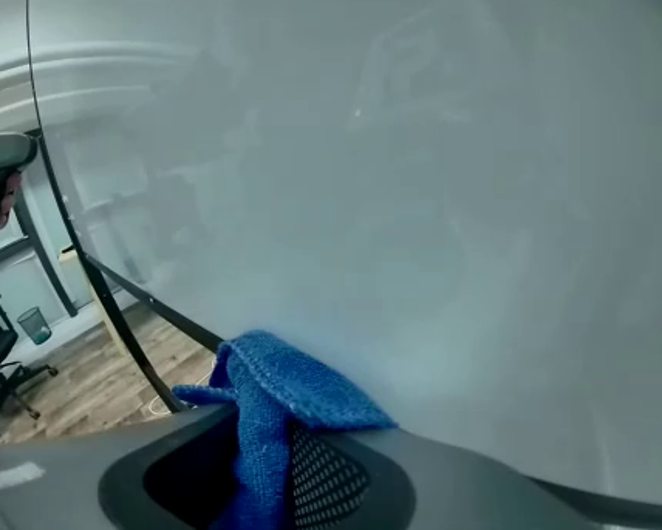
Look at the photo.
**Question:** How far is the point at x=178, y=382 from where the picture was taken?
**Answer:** Estimated at 0.907 m.

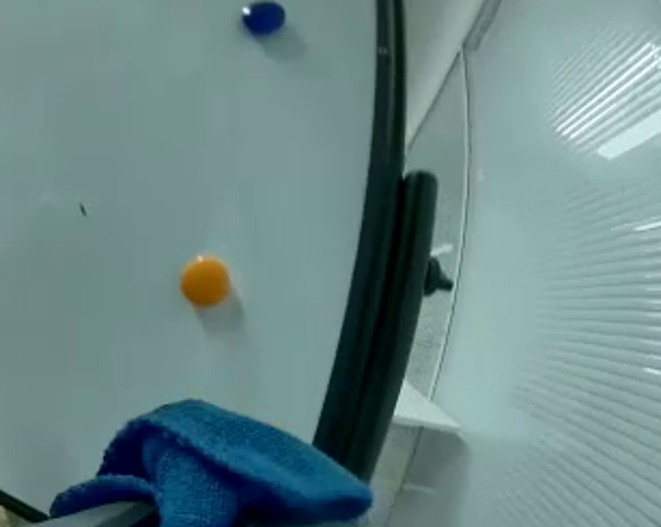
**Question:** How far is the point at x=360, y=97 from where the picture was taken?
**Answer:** Estimated at 0.216 m.

